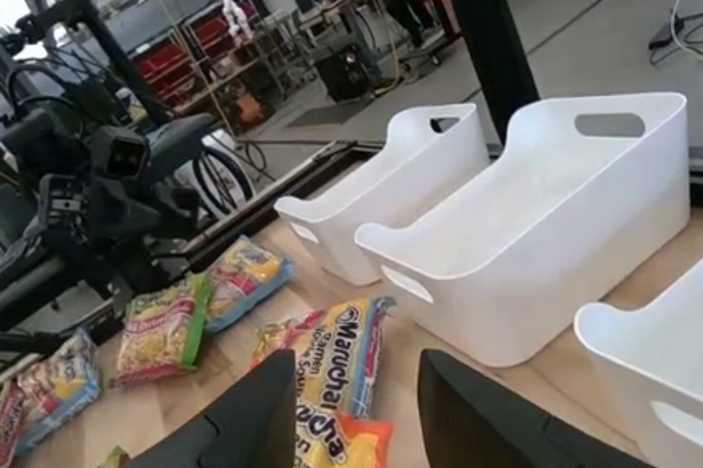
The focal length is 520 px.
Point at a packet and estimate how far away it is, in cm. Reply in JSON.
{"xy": [248, 272], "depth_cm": 57.2}
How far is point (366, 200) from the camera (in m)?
0.453
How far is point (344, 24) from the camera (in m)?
5.582
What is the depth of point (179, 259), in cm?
75.8
